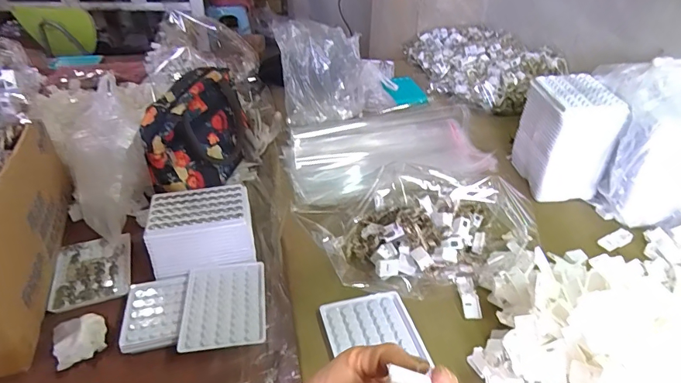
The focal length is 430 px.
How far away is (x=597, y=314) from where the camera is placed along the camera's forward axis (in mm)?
367

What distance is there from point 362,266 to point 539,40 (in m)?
0.804

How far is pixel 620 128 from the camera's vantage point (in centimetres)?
58.6

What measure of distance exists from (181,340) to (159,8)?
257.9 cm

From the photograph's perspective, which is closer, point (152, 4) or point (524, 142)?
point (524, 142)

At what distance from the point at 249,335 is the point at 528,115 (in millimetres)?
536

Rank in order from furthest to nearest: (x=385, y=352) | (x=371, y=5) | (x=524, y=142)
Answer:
(x=371, y=5), (x=524, y=142), (x=385, y=352)

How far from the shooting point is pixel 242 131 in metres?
0.775

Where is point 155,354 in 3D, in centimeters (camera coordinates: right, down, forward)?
(-20.9, 18.5, 49.7)

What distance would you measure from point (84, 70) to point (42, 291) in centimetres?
86.6

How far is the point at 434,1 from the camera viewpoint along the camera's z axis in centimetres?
114.9

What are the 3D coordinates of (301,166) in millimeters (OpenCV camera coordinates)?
(-64, -41, 729)

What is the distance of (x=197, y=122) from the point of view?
692 mm

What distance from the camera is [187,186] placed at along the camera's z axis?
2.146ft

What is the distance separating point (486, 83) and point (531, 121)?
24.9 cm

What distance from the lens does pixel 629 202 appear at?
2.021 ft

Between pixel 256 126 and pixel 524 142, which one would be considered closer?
pixel 524 142

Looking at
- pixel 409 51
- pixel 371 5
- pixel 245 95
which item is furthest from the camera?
pixel 371 5

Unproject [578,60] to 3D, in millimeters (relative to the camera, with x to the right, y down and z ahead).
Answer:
(506, -279, 912)

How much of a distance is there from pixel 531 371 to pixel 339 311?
0.671ft

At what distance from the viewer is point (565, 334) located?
1.255 ft

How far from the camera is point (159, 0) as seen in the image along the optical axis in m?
2.513
